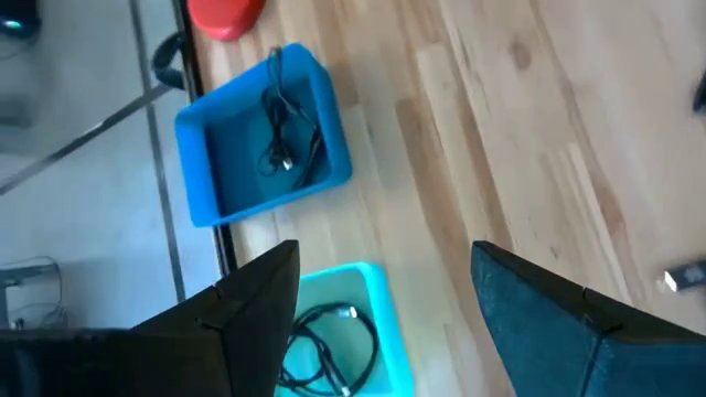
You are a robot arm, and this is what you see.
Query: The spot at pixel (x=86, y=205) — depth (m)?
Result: 2.471 m
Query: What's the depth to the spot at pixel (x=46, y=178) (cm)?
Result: 273.0 cm
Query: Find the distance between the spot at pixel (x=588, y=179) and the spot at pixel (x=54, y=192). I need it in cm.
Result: 341.4 cm
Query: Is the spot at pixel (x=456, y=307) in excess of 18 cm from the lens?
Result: Yes
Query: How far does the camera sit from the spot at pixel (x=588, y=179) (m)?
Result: 0.359 m
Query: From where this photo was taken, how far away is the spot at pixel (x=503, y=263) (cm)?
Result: 8.9 cm
